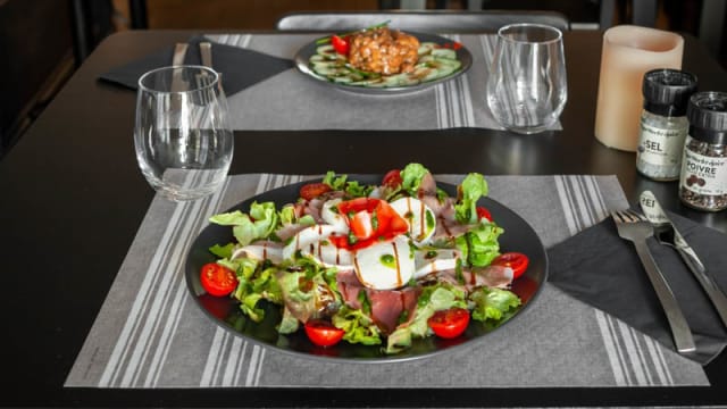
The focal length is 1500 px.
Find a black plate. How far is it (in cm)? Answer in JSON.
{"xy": [345, 349], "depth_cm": 104.0}
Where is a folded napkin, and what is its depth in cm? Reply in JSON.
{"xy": [223, 61], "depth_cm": 159.5}
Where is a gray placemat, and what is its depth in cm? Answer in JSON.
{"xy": [506, 356], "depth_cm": 106.0}
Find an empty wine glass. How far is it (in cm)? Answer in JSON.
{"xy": [183, 132], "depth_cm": 123.1}
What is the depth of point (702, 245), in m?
1.18
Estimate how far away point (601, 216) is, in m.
1.25
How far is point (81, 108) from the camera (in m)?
1.49
